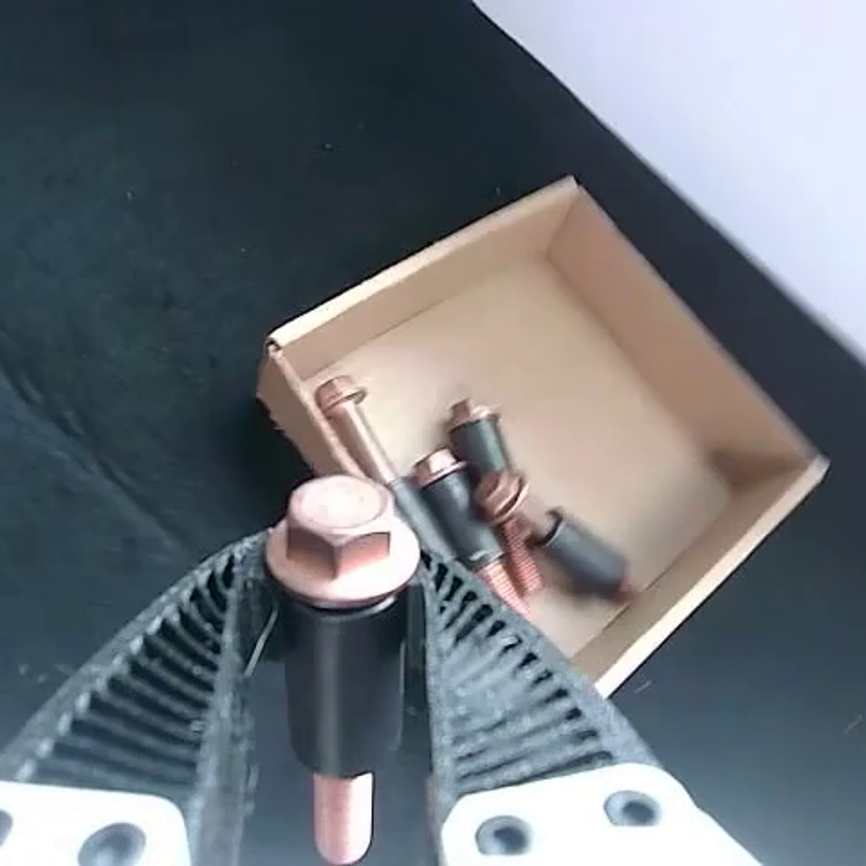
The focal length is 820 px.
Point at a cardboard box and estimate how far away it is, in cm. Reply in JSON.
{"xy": [534, 314], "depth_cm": 36.2}
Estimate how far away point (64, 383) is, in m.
0.306
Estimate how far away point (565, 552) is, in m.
0.308
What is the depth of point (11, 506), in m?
0.282
